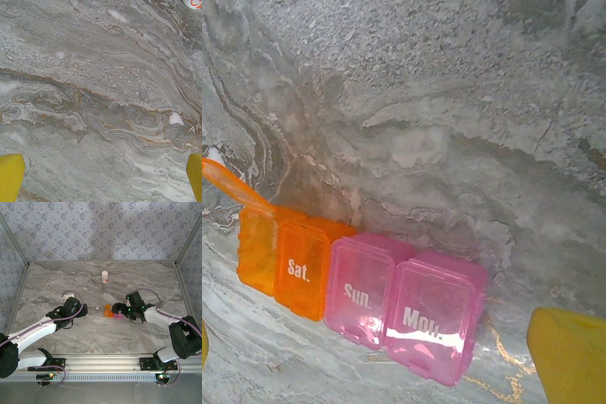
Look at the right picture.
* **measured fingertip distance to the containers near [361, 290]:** 3.1 centimeters.
